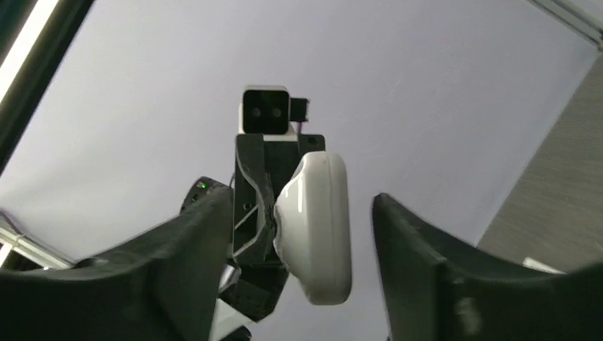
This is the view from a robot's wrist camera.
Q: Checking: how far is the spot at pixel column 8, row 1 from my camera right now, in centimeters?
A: I'd estimate 183.1 cm.
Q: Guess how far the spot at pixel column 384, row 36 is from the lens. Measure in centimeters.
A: Close to 75.8 cm.
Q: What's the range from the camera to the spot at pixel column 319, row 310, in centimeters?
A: About 83.0 cm from the camera.
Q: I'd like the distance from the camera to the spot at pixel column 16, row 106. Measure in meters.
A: The spot at pixel column 16, row 106 sits about 2.089 m away.
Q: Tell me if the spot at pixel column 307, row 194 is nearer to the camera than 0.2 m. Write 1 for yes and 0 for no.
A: 1
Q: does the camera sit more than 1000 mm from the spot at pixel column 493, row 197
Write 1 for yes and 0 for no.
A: 0
